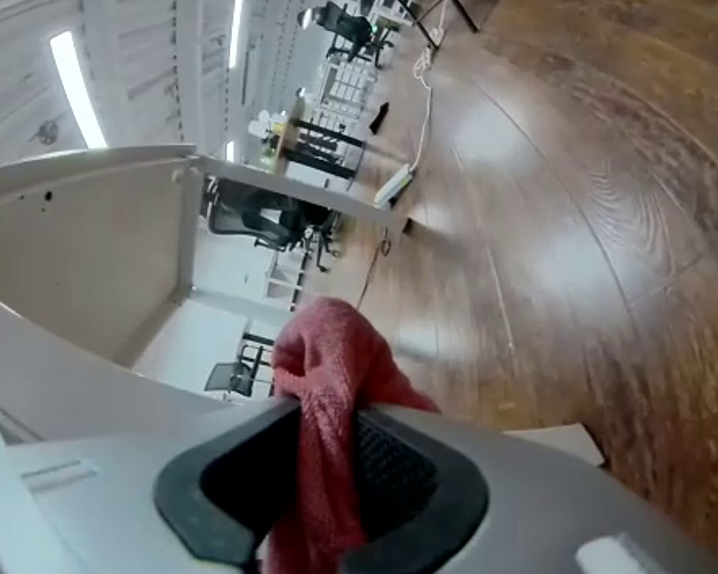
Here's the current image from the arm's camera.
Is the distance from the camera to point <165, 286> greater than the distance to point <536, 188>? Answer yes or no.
Yes.
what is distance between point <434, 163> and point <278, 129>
About 68.5 in.
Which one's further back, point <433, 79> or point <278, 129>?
Point <278, 129>.
